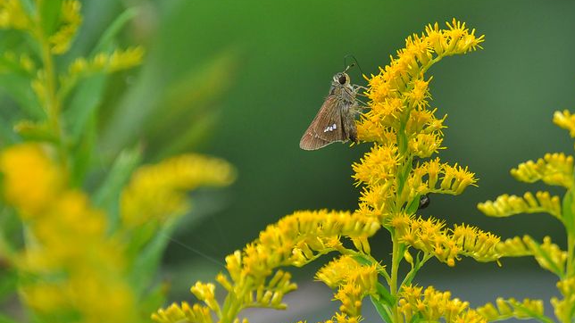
the spot at pixel [398, 141] depth (centimeters): 32.5
the out-of-focus yellow flower at pixel [170, 187] depth (from camera) (centimeters): 22.9
the green leaf at pixel [116, 184] depth estimate (centimeters): 34.3
the spot at pixel [397, 95] behind the spot at pixel [86, 274] (depth) (centimeters): 11.8
the spot at pixel [39, 194] observed depth (centimeters): 19.8
